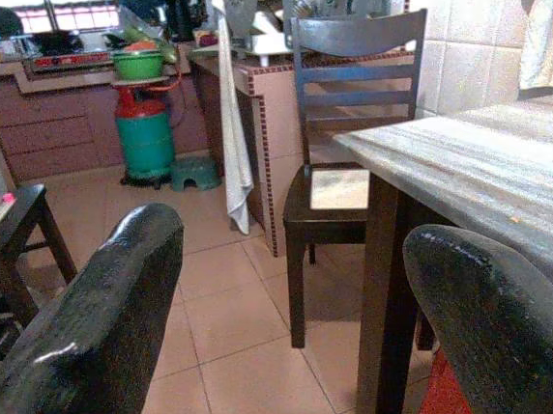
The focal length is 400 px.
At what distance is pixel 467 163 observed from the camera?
0.403 meters

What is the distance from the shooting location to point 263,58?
3.875 ft

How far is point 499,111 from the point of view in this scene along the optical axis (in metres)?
0.577

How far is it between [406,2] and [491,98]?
0.428 m

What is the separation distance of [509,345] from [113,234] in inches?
3.03

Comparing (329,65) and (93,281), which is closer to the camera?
(93,281)

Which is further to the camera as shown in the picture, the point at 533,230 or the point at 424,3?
the point at 424,3

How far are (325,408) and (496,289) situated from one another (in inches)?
39.90

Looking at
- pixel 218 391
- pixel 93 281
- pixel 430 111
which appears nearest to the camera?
pixel 93 281

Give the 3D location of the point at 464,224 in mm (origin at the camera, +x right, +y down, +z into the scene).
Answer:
(161, 15, 335)

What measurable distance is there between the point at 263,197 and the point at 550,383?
1349 millimetres

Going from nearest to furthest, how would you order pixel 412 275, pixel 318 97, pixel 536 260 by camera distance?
1. pixel 412 275
2. pixel 536 260
3. pixel 318 97

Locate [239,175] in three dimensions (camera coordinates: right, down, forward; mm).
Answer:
(-138, -119, 1467)

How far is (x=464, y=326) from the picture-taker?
7.9 centimetres

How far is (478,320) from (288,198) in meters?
0.944

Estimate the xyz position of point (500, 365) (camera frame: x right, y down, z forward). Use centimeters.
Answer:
(3.9, 2.8, 6.8)

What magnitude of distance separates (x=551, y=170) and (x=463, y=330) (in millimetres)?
380

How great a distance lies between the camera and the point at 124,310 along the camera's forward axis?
0.209ft

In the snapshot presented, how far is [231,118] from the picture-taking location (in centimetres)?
138.3

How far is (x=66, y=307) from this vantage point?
2.42 inches

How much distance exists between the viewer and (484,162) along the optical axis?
0.403 m

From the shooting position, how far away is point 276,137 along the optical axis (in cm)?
126.9

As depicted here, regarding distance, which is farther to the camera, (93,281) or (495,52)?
(495,52)
